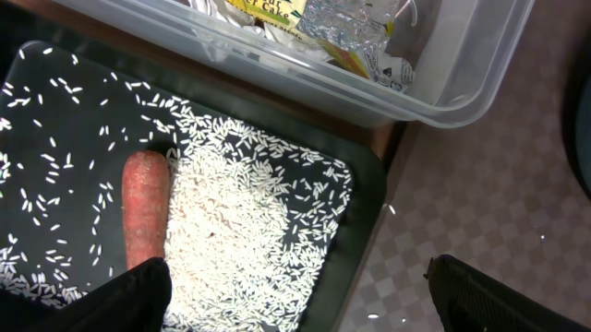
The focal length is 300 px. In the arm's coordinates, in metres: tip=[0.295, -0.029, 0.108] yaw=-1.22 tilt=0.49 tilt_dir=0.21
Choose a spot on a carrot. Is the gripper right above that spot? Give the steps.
Carrot: at (146, 179)
Where the gripper would land: (283, 219)
Error right in the picture ≈ -0.084 m
Error up in the picture ≈ 0.027 m
Picture right, in the arm's axes = (cos(yaw), sin(yaw)) = (cos(-1.22), sin(-1.22)) = (0.344, -0.939)
Picture up, in the arm's axes = (-sin(yaw), cos(yaw)) = (0.939, 0.344)
Move = error right × picture right + error up × picture up = -0.084 × (0.344, -0.939) + 0.027 × (0.939, 0.344) = (-0.004, 0.088) m
New position = tip + move = (0.295, -0.029) + (-0.004, 0.088) = (0.291, 0.059) m
Length of the move = √((-0.004)² + 0.088²) = 0.088 m
Lined up (within 0.02 m)? 0.088 ≥ 0.02, so no
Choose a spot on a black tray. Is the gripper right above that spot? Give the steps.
Black tray: at (25, 28)
Where the gripper would land: (283, 219)
Error right in the picture ≈ -0.175 m
Error up in the picture ≈ 0.127 m
Picture right, in the arm's axes = (cos(yaw), sin(yaw)) = (cos(-1.22), sin(-1.22)) = (0.344, -0.939)
Picture up, in the arm's axes = (-sin(yaw), cos(yaw)) = (0.939, 0.344)
Move = error right × picture right + error up × picture up = -0.175 × (0.344, -0.939) + 0.127 × (0.939, 0.344) = (0.059, 0.208) m
New position = tip + move = (0.295, -0.029) + (0.059, 0.208) = (0.354, 0.179) m
Length of the move = √(0.059² + 0.208²) = 0.216 m
Lined up (within 0.02 m)? 0.216 ≥ 0.02, so no
